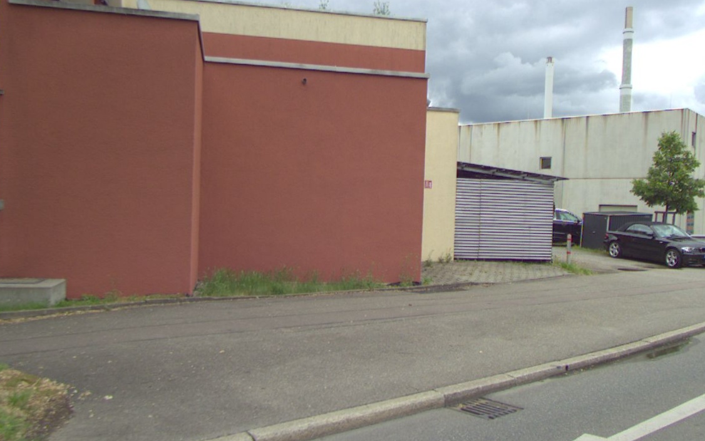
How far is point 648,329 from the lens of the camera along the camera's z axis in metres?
8.85

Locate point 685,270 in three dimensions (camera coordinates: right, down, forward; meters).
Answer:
(9.65, 1.39, 18.10)

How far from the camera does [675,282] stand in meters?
14.6

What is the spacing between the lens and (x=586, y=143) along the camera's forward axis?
37611 millimetres

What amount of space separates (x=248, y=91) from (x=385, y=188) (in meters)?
3.14

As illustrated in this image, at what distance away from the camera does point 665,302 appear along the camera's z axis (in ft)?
37.5

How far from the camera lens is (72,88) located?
862 cm

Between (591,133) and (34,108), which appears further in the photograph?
(591,133)

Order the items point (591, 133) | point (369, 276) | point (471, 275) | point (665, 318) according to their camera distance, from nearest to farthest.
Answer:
point (665, 318) < point (369, 276) < point (471, 275) < point (591, 133)

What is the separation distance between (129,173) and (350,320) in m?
3.73

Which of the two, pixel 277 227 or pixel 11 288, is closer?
pixel 11 288

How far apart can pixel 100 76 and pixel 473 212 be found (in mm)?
10321

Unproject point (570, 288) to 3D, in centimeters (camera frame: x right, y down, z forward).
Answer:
(443, 133, 1270)

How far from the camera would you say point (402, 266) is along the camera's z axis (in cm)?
1219

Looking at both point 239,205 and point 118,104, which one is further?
point 239,205

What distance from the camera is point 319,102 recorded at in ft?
38.7

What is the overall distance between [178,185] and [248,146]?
2.83m

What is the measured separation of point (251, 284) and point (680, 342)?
635 centimetres

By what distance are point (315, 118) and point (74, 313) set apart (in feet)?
19.1

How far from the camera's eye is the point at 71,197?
8658 millimetres

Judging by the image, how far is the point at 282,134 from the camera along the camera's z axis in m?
11.7

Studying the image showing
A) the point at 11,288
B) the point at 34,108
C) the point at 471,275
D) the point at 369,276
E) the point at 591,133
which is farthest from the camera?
the point at 591,133

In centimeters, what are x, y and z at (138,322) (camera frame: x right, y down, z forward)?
(-248, 113, 715)
